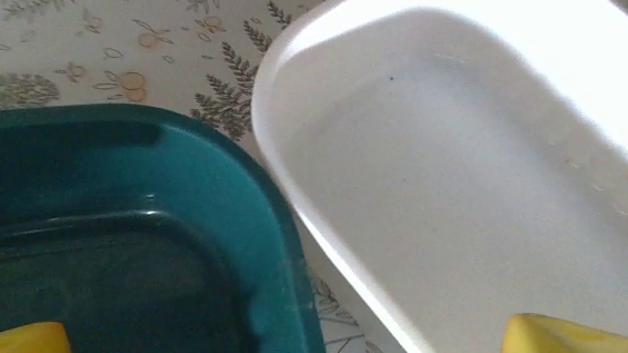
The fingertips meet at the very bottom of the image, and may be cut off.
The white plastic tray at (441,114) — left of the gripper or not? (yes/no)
No.
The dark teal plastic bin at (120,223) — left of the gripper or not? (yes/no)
Yes.
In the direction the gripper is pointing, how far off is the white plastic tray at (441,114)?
It's 14.3 cm.
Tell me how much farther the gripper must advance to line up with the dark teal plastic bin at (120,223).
7.8 cm from the fingertips.
